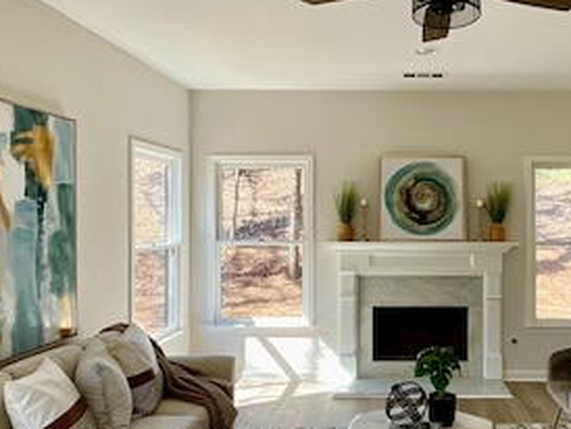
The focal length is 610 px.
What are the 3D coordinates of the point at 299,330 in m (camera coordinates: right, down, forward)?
(0.17, 1.08, 5.68)

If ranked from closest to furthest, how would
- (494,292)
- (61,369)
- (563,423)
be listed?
(61,369) → (563,423) → (494,292)

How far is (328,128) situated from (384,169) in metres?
0.66

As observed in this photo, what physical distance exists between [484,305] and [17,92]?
3967 millimetres

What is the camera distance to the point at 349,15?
351 cm

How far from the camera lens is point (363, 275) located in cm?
554

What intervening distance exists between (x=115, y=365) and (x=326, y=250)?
287cm

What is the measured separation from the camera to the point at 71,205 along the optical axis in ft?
12.6

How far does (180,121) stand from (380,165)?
1.82 m

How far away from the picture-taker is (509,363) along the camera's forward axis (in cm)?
536

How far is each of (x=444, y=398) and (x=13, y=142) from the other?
99.6 inches

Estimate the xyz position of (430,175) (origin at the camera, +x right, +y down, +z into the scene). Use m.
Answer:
(1.37, -0.35, 5.50)

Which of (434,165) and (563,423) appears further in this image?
(434,165)

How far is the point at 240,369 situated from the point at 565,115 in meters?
3.87

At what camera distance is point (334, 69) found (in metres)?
4.85

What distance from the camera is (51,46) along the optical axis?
3.77 m

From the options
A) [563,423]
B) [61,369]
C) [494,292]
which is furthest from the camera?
[494,292]

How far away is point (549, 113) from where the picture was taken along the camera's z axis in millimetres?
5387

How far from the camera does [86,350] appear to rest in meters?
3.26

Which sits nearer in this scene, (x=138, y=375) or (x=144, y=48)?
(x=138, y=375)

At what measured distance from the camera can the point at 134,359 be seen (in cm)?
346

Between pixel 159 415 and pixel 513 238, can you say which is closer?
pixel 159 415

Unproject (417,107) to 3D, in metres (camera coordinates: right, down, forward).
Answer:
(1.27, -1.00, 5.60)
